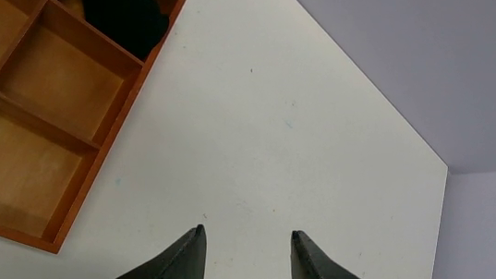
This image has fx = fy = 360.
Input: The wooden tray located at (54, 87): nearer than 10 centimeters to the end effector's fingertips?
Output: No
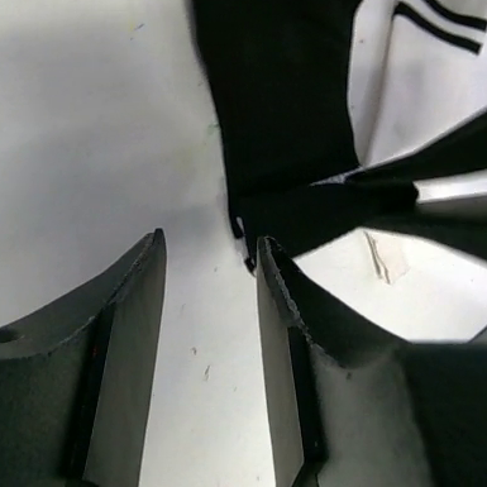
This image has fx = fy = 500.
Input: The white sock: nearer than 11 centimeters to the end effector's fingertips?
Output: No
